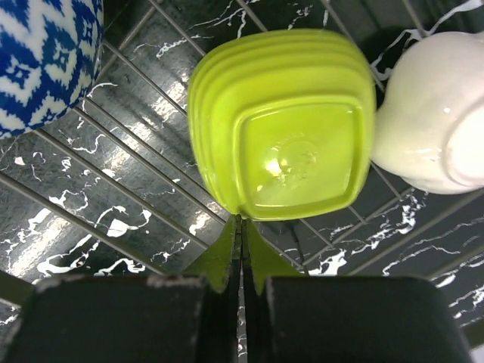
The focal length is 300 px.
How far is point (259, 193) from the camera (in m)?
0.146
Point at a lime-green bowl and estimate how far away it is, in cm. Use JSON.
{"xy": [283, 125], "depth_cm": 13.0}
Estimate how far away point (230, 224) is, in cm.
13.1
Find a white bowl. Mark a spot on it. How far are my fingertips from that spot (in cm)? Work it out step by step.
Where the fingertips would meet: pixel (241, 223), depth: about 14.9 cm
White bowl: pixel (435, 121), depth: about 14.2 cm
Ahead = object depth - fingertip depth = 14.2 - 14.9 = -0.7 cm
Right of the fingertips: about 9.4 cm
Down from the fingertips: about -5.0 cm
Distance = sqrt(ahead^2 + right^2 + down^2) = sqrt((-0.7)^2 + 9.4^2 + (-5.0)^2) = 10.7 cm
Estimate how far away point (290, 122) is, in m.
0.130
